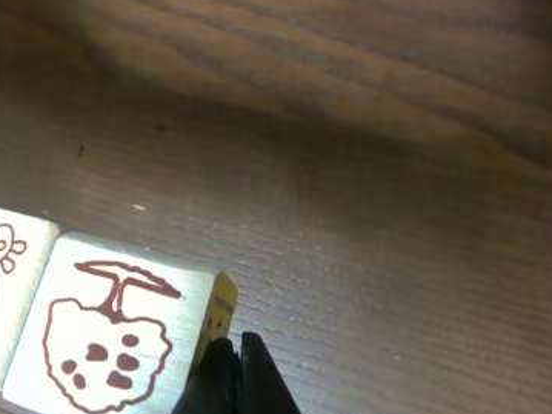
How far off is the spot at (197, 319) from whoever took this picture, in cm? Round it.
Approx. 9 centimeters
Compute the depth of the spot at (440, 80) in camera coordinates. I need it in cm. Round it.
Approx. 20 centimeters
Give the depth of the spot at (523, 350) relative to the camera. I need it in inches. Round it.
Approx. 7 inches
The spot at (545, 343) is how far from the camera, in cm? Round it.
Approx. 19 centimeters
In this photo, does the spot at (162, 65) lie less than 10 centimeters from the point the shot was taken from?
No
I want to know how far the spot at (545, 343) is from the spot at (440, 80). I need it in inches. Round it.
Approx. 4 inches
